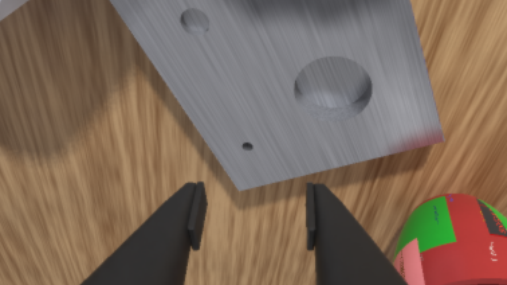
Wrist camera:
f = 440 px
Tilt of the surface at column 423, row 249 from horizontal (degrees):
84
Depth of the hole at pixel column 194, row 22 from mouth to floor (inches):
0.2
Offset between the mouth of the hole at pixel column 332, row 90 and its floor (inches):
0.5
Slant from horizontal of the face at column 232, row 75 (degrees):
0
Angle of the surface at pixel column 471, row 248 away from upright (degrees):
3
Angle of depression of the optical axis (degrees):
49
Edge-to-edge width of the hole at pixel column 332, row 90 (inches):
1.4
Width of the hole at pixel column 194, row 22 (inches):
0.5
